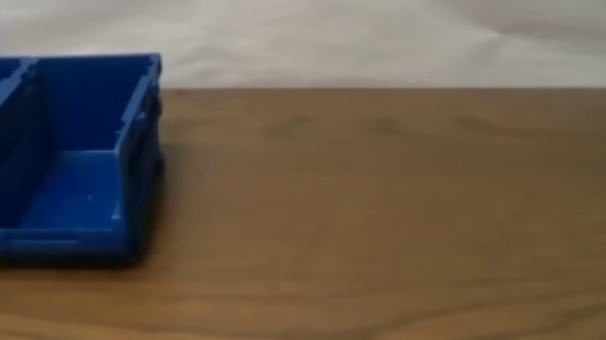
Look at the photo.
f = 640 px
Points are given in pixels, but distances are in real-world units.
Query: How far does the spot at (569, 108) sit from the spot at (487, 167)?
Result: Somewhere around 142 millimetres.
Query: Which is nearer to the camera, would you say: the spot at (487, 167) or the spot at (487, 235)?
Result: The spot at (487, 235) sits closer.
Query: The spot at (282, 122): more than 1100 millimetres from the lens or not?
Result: No
